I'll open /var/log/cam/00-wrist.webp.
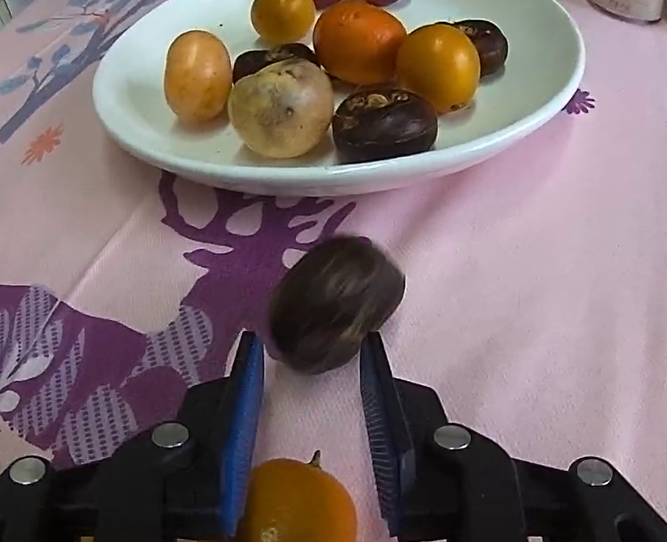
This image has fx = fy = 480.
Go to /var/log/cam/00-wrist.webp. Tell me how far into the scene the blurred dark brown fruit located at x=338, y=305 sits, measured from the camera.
12.3cm

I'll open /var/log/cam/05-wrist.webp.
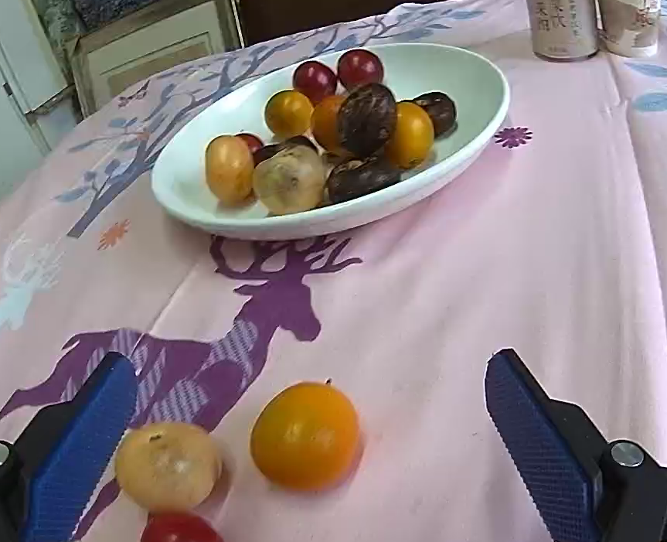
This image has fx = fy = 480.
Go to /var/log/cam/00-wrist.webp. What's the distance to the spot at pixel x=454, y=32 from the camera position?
18.2cm

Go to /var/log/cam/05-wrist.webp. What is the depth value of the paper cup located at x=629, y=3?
29.0cm

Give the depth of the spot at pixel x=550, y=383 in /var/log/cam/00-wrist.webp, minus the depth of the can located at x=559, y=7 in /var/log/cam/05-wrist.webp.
-18.7cm

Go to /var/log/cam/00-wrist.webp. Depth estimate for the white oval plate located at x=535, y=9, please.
22.5cm

